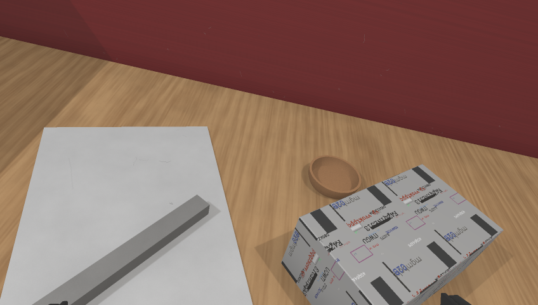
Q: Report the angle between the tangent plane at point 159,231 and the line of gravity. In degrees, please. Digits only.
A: 90
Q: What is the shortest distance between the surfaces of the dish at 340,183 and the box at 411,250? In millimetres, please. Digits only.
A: 34
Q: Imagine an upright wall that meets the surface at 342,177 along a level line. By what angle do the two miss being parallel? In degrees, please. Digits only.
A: 90
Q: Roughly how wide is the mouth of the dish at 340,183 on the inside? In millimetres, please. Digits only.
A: 65
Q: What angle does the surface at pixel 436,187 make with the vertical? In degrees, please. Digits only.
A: 90
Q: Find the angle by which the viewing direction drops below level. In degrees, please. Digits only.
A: 39
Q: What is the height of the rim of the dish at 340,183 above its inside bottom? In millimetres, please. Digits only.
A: 14
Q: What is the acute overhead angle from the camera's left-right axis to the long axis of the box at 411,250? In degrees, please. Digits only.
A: 34
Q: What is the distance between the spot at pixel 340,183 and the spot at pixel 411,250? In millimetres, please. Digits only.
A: 172
